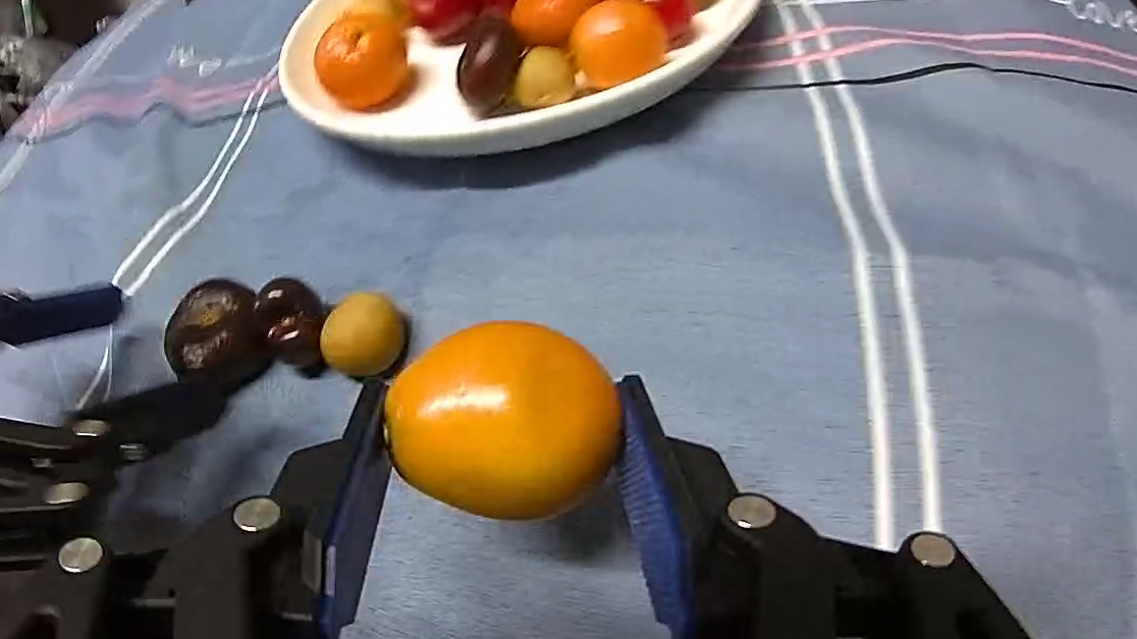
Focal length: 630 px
How wide must the gripper open to fit around the smooth orange fruit? Measure in centimeters. Approximately 4.2 centimeters.
Compare the depth of the cloth and the smooth orange fruit. Which is farther? The cloth is further.
